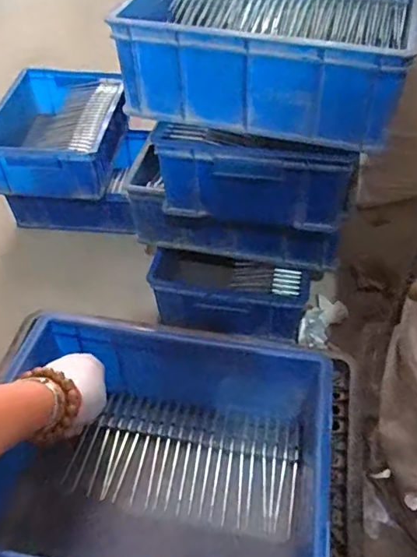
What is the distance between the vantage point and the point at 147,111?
0.759 meters

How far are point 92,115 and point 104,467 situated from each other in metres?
0.800

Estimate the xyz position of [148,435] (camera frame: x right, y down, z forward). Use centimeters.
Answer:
(-7.1, 18.7, 62.1)

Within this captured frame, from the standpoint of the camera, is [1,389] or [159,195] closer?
[1,389]

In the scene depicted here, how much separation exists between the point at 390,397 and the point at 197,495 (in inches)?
14.34

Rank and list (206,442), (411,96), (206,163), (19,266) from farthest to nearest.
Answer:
(19,266) → (411,96) → (206,163) → (206,442)

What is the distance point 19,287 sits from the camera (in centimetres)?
117.9

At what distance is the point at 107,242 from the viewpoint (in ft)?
3.853

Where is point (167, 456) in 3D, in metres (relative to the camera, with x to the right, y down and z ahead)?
(-0.047, 0.206, 0.604)

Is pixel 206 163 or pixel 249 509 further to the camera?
pixel 206 163

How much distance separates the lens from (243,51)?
635 millimetres

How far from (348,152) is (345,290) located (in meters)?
0.470

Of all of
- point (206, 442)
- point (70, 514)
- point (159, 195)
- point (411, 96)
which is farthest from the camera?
point (411, 96)

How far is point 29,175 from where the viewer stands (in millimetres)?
1066

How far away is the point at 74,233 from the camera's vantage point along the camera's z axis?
1195 millimetres

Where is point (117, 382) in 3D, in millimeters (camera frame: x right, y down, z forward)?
(-113, 127, 640)

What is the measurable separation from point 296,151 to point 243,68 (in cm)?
13.1

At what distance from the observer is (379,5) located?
0.748 metres

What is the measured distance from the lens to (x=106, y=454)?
0.605 metres

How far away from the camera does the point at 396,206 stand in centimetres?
119.1

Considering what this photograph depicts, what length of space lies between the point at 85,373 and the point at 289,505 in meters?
0.263

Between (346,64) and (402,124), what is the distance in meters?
0.555

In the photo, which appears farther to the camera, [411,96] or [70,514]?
[411,96]
